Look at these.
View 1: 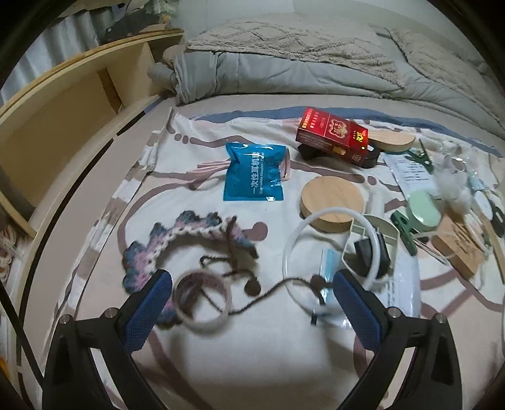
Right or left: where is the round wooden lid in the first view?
Right.
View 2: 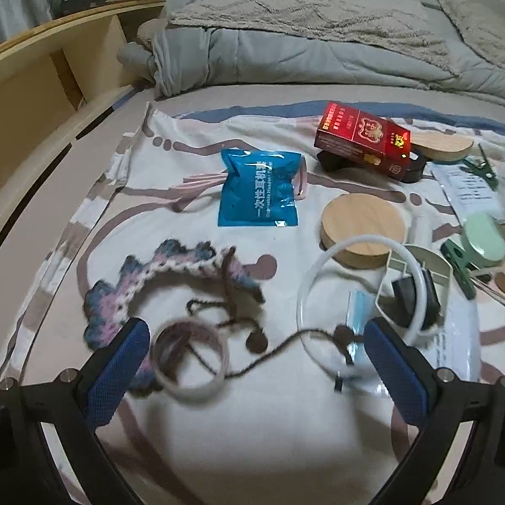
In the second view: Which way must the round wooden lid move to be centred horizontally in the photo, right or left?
Left.
